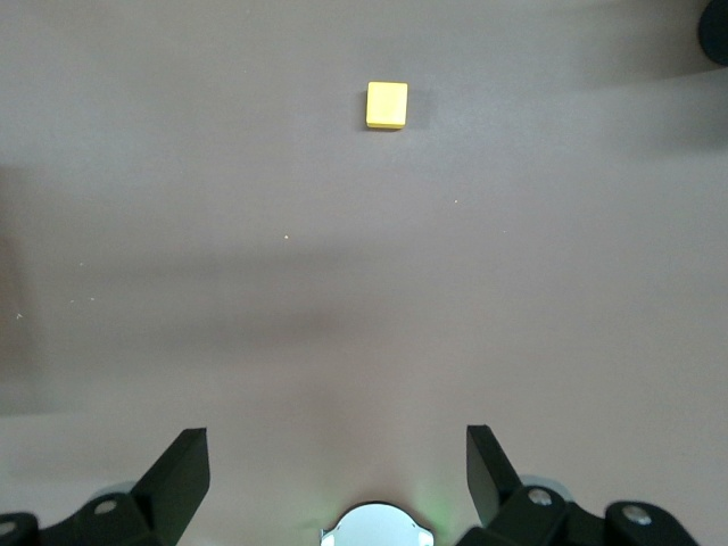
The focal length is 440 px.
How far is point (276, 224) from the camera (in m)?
0.630
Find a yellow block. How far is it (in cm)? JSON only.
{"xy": [388, 105], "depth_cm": 55.4}
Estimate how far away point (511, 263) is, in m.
0.632
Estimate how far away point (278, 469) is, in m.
0.716
